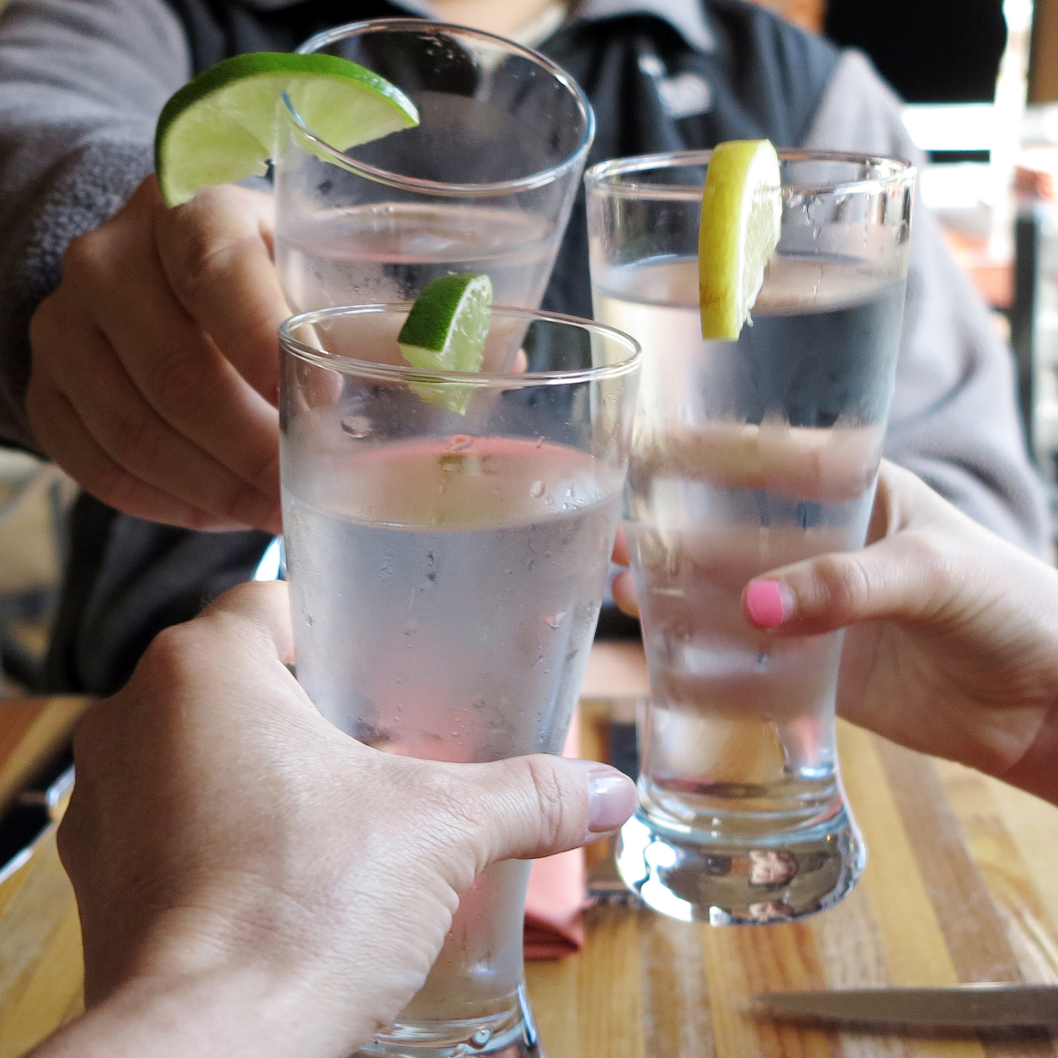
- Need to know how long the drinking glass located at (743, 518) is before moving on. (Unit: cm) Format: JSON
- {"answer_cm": 17.3}
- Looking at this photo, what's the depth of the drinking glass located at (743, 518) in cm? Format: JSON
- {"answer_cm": 39.3}
